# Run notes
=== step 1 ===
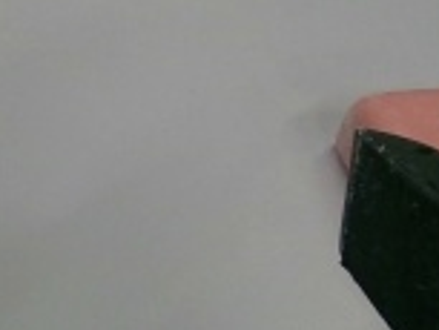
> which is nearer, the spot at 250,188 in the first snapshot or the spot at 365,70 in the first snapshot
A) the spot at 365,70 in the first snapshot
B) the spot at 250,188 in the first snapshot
B)
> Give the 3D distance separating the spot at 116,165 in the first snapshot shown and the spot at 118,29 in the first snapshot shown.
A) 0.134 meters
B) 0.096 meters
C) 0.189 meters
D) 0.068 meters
D)
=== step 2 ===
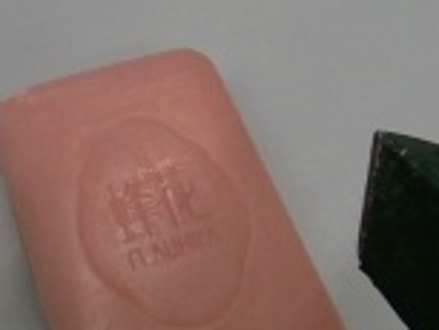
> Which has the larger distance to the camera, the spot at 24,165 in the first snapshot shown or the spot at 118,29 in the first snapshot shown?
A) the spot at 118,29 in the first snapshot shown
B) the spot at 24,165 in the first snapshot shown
A)
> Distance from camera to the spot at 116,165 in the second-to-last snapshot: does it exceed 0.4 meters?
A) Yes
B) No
B)
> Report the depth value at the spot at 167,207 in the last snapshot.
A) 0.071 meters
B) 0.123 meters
B)
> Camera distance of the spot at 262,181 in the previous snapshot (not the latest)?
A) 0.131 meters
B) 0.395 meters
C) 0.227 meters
C)
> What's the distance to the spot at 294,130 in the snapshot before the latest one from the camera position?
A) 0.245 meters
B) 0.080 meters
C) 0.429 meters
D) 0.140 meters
A)
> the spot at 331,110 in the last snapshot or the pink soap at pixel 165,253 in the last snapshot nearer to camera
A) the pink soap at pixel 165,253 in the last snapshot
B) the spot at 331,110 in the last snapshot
A)
